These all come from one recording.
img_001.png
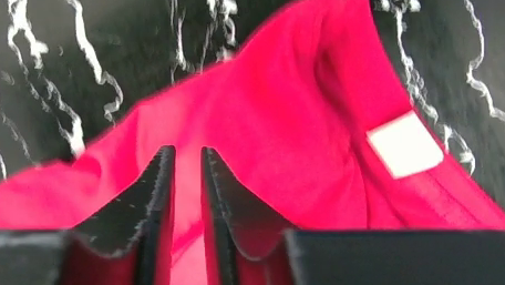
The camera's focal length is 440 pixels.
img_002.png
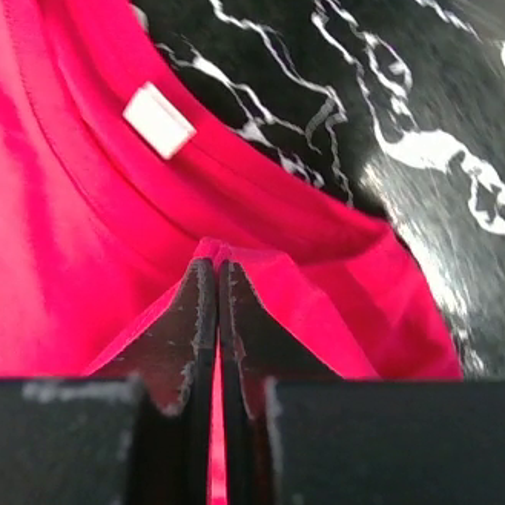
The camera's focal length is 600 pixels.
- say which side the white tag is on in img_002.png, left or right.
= left
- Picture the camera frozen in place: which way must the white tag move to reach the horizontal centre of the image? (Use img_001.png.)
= left
